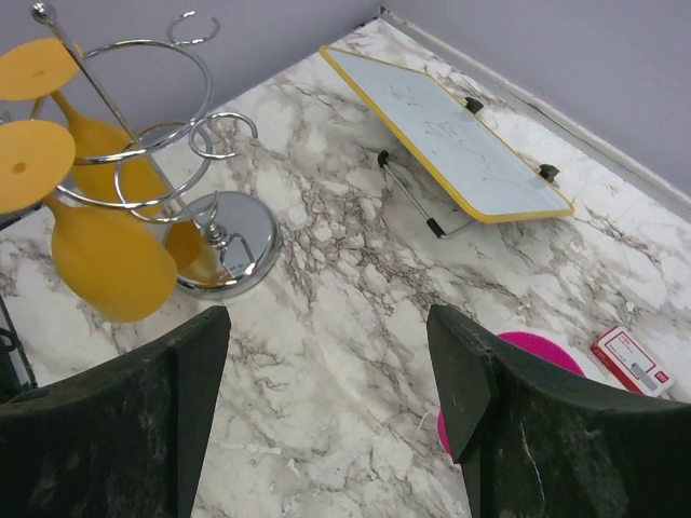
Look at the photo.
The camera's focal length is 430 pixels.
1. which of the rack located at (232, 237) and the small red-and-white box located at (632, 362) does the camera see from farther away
the rack
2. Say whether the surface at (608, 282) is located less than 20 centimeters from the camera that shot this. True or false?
false
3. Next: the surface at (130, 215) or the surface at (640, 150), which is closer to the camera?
the surface at (130, 215)
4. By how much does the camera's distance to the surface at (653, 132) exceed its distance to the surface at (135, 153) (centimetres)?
23.6 centimeters
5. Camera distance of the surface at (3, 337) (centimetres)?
48.6 centimeters
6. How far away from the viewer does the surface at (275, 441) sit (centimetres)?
41.9 centimeters
